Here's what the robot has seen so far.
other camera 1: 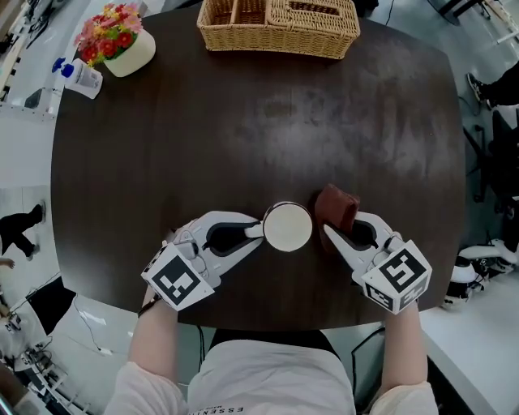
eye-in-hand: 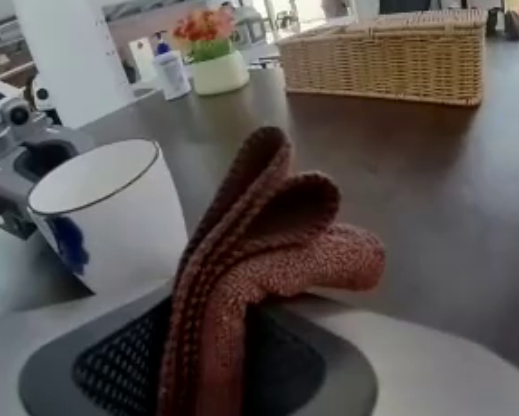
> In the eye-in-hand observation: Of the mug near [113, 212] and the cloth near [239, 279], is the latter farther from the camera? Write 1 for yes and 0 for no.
0
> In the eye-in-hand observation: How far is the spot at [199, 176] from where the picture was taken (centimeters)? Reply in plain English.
About 30.0 cm.
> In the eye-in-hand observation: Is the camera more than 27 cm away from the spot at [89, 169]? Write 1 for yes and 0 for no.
0
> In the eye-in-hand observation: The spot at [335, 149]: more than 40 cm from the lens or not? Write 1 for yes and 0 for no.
0
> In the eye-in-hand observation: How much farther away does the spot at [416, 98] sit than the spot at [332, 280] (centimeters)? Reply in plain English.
23.5 cm more distance.
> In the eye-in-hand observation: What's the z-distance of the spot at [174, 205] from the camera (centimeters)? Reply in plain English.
14.8 cm, roughly.
